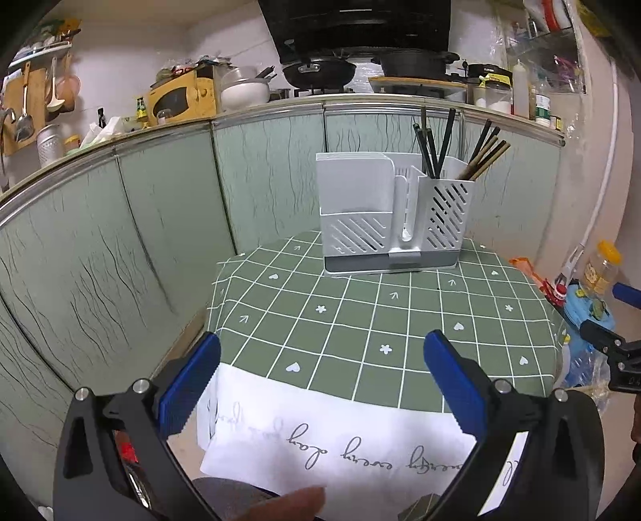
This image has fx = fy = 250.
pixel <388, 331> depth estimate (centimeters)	30.0
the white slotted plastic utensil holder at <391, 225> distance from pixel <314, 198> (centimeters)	57.7
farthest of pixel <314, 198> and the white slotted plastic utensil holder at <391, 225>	pixel <314, 198>
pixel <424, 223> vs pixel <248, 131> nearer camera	pixel <424, 223>
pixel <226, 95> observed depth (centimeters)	70.7
